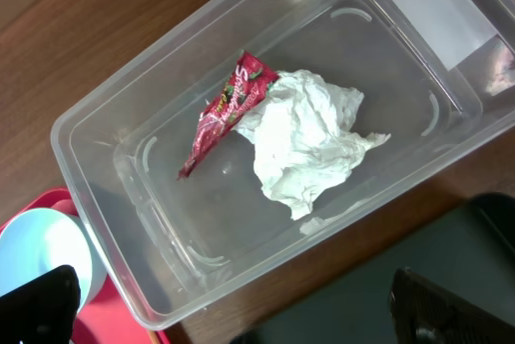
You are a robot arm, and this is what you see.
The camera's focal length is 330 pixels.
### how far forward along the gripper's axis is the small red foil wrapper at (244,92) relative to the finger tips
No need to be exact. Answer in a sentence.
Measured along the approach axis, the fingertips are short of the small red foil wrapper at (244,92) by 23 cm.

